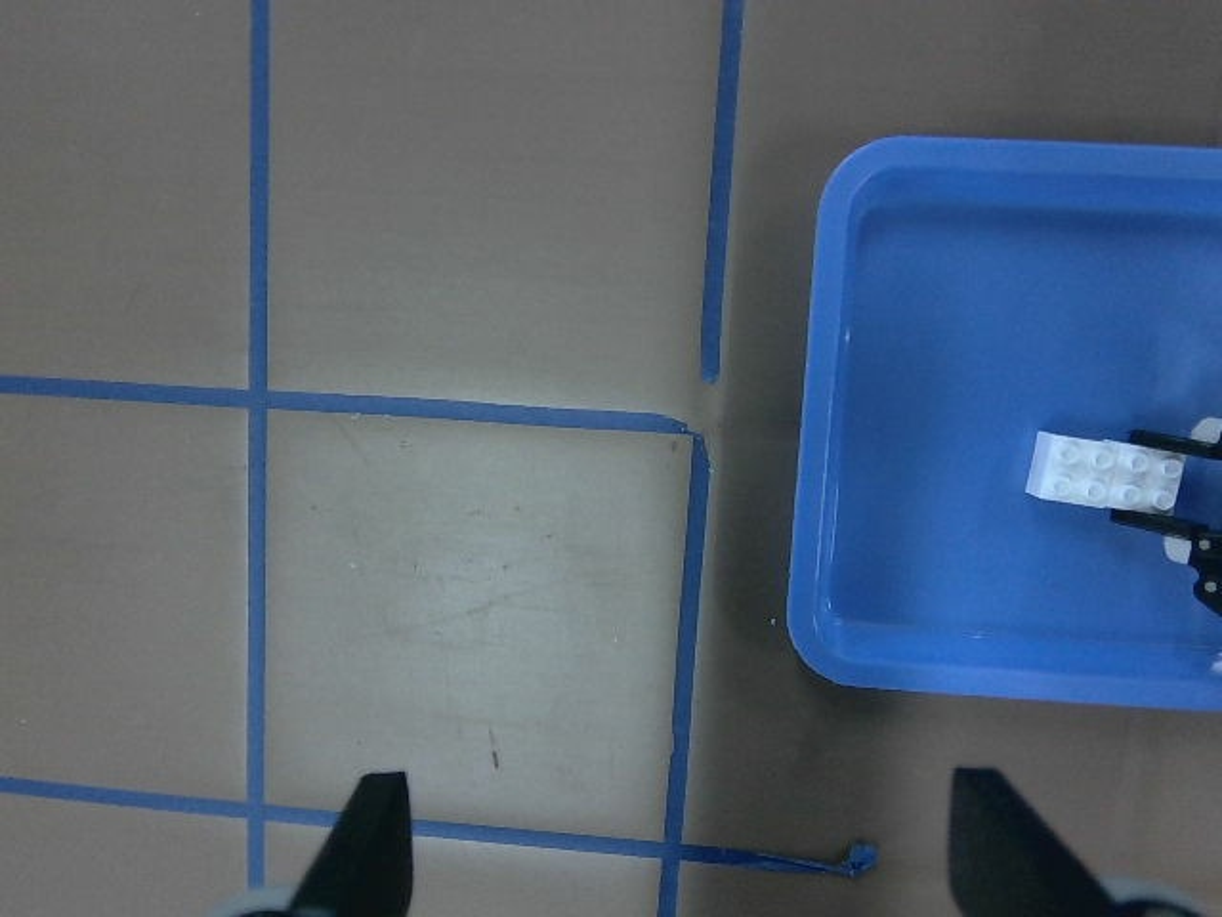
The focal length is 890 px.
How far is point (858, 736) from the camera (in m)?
0.480
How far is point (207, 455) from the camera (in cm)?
48.7
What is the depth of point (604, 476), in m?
0.472
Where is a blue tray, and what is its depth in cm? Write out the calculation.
Position in the image: (1012, 291)
Opposite edges: (1003, 695), (1029, 142)
Span in the image = √((1029 - 1003)² + (695 - 142)²) = 554 px
Real span ≈ 26.5 cm
Distance from the camera = focal length · real span / span in the image = 890 · 26.5 / 554 = 42.6 cm
